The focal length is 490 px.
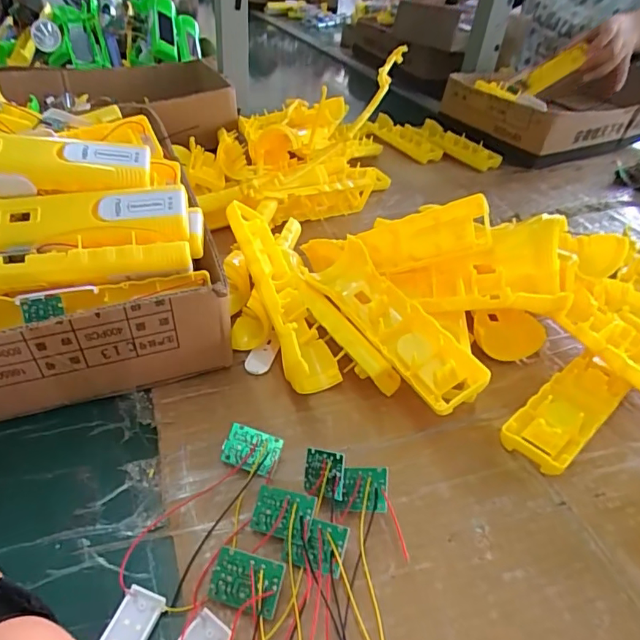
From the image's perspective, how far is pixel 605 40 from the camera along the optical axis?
82.1 centimetres

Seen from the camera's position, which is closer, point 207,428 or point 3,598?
point 3,598

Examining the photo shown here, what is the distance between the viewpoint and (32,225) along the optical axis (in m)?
0.32

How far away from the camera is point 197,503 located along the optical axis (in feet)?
0.92

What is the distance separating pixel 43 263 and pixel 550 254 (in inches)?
13.79

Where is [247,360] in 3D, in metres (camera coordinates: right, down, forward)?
(-0.058, 0.033, 0.379)

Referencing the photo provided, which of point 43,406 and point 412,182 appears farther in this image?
point 412,182

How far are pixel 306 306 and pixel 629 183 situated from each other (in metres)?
0.59

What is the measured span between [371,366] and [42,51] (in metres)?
0.78

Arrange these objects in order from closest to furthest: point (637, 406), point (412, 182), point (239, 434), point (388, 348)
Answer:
1. point (239, 434)
2. point (388, 348)
3. point (637, 406)
4. point (412, 182)

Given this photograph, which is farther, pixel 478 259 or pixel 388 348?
pixel 478 259

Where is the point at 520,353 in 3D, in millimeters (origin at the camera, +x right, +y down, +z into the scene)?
(158, 28, 404)

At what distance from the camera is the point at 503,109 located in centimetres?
77.2

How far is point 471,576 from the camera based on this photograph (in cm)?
26.3

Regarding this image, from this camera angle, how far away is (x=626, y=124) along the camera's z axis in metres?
0.82

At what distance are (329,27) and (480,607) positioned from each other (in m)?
2.08

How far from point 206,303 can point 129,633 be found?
0.632ft

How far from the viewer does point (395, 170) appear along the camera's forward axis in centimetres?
77.0

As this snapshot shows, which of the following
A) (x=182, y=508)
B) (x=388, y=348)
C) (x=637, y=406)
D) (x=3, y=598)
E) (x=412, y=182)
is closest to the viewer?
(x=3, y=598)

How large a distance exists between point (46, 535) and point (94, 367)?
10.8cm

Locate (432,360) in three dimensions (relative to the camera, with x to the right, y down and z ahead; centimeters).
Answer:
(7.4, 2.8, 33.5)

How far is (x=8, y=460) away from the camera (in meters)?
0.30

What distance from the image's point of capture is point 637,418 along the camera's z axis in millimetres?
369
